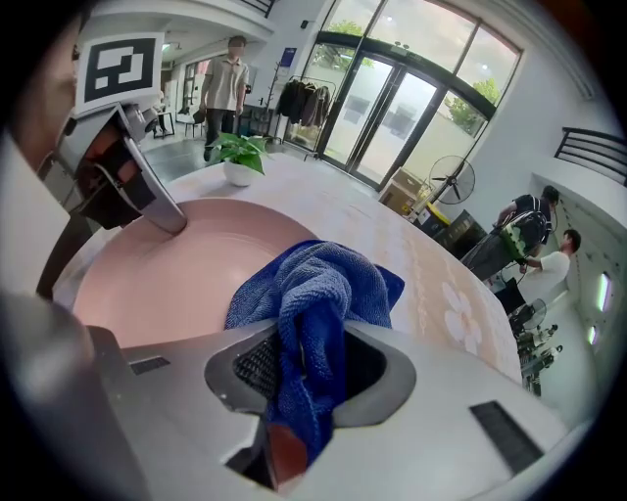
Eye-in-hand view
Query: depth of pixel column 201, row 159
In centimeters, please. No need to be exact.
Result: Estimated at 182 centimeters.
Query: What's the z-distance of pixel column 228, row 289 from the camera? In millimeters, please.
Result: Looks like 128 millimeters.
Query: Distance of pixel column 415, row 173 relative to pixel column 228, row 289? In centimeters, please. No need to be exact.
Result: approx 336 centimeters
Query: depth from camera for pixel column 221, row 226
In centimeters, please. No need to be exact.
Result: 16 centimeters.
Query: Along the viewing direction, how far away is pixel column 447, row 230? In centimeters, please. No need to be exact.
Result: About 197 centimeters.
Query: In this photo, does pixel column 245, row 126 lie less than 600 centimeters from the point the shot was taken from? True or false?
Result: True.
